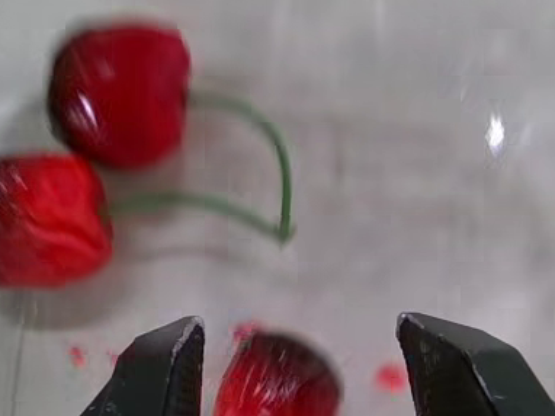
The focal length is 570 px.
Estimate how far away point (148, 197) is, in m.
0.132
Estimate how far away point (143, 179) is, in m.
0.132
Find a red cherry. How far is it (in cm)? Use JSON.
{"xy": [29, 227], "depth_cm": 11.7}
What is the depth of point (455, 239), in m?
0.129
